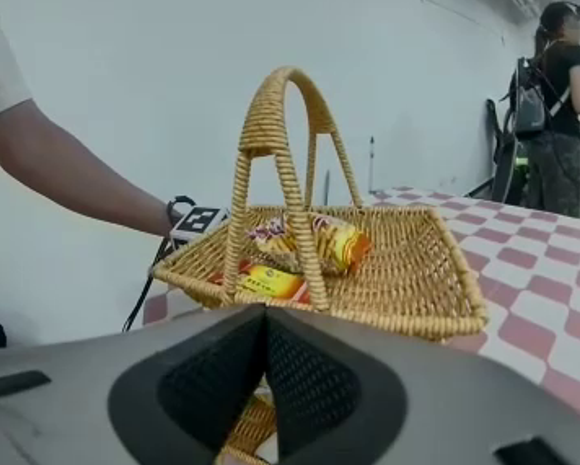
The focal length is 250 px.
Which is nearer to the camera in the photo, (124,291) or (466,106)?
(124,291)

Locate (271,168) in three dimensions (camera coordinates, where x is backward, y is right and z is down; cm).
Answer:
(-132.5, -10.3, -35.0)

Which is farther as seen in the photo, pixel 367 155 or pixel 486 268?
pixel 367 155

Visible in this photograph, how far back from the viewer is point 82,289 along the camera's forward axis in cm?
105.7

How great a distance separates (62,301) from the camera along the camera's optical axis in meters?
1.02

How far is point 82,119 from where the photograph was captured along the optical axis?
80.5 centimetres

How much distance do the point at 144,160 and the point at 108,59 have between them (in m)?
0.52

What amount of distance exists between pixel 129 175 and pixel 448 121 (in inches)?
104.81

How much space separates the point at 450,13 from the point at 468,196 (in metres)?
2.03

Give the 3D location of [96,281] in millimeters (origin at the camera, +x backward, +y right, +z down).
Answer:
(-1083, -983, 300)

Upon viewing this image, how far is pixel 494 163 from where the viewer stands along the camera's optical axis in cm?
273.9

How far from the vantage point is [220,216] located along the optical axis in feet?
1.10

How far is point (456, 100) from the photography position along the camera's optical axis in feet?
6.62

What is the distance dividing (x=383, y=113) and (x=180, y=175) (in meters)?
1.45

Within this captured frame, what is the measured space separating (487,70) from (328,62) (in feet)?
8.80

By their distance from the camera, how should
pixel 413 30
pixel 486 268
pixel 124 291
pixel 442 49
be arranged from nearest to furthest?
pixel 486 268 < pixel 124 291 < pixel 413 30 < pixel 442 49

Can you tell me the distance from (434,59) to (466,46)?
833 mm

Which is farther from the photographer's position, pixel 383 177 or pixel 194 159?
pixel 383 177

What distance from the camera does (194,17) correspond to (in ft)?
2.79

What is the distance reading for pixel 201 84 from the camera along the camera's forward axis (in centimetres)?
99.5

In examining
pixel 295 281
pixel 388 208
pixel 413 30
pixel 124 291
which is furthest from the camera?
pixel 413 30

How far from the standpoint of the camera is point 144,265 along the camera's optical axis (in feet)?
3.85

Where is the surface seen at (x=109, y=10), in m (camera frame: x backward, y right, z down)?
(-0.661, -0.839, -0.981)
